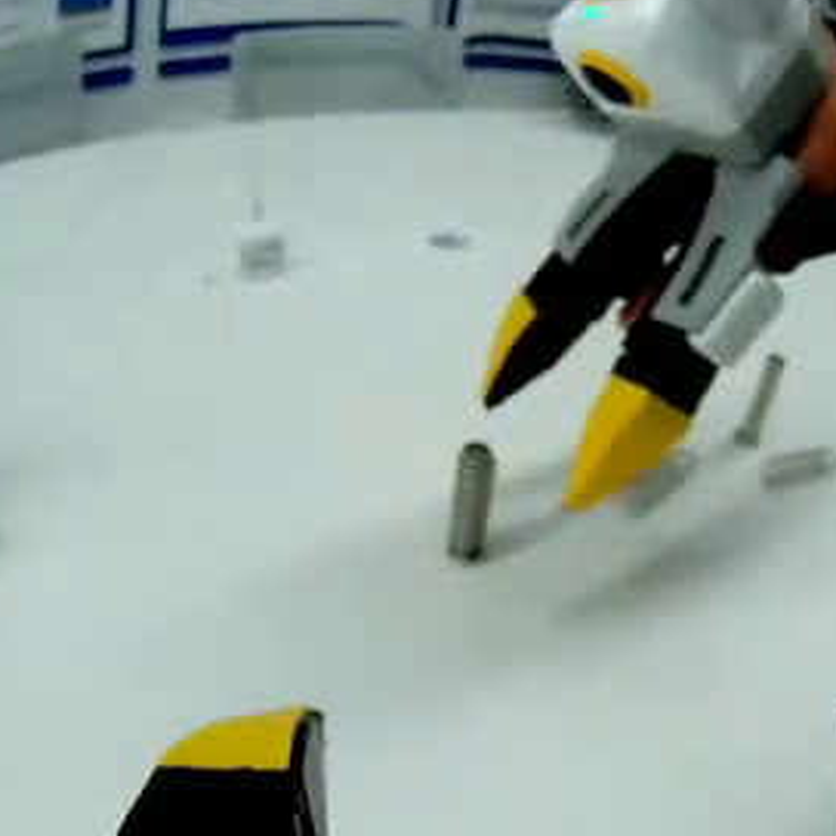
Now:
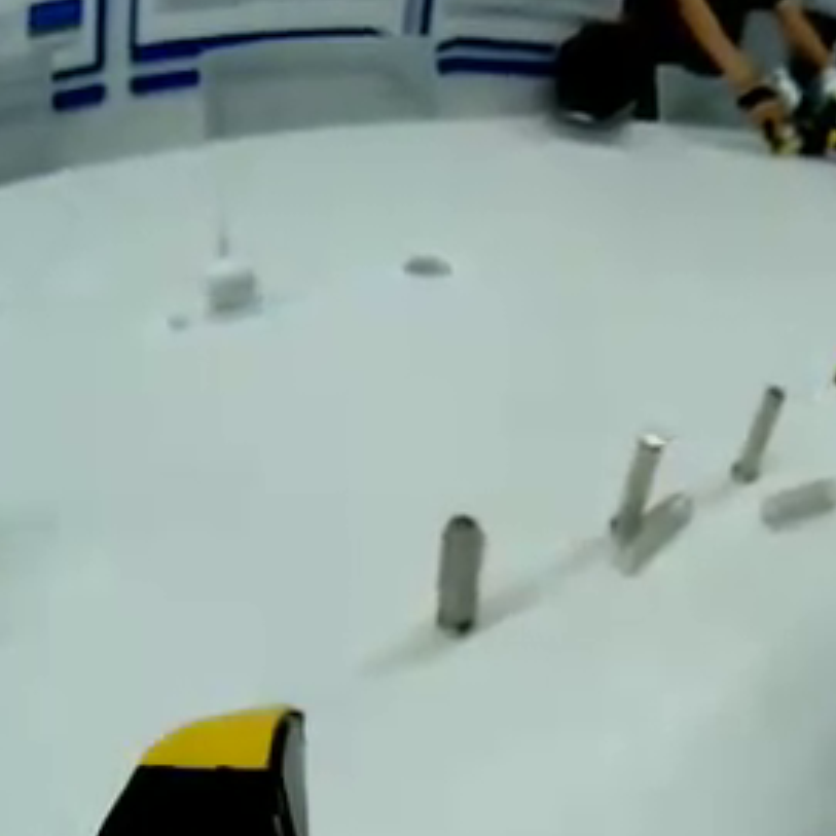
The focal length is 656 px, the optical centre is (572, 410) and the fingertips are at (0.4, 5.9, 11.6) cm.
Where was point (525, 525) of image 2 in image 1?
[536, 470]
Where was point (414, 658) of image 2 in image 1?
[426, 582]
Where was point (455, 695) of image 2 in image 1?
[463, 618]
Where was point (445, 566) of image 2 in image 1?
[458, 492]
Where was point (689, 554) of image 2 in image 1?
[691, 506]
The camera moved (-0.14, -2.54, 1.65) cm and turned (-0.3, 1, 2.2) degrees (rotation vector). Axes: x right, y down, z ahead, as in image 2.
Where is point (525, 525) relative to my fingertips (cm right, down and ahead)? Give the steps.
Same point in image 1: (536, 470)
Lens distortion: small
Corrected for the turn = (536, 470) rotated by (0.3, -1, -2.2) degrees = (527, 468)
Parallax in y = 468 - 525 = -57 px
Pixels from centre = 468 - 410 = 58 px
Depth = (focal length × move down - pixels from centre × move ahead) / parallax = (656 × (-2.54) - 58 × 1.65) / (-57) = (-1666.24 - 95.7) / (-57) = -1761.94 / (-57) = 30.9 cm
Right of the camera = (x - centre x) × depth / focal length = (525 - 572) × 30.9 / 656 = -2.2 cm
Down from the camera = (y - centre y) × depth / focal length = (525 - 410) × 30.9 / 656 = 5.4 cm
From the fingertips = (right, down, depth) - fingertips = (-2.2, 5.4, 30.9) - (0.4, 5.9, 11.6) = (-2.6, -0.5, 19.3) cm
Between the fingers? no
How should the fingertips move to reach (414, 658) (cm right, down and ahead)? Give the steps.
Same point in image 1: (426, 582)
Lens distortion: too large to triangulate
Estimated depth ≈ 23.8 cm
Right of the camera ≈ -6.1 cm
Down from the camera ≈ 9.7 cm
From the fingertips = (right, down, depth) - fingertips = (-6.1, 9.7, 23.8) - (0.4, 5.9, 11.6) = (-6.5, 3.8, 12.2) cm
Between the fingers? no
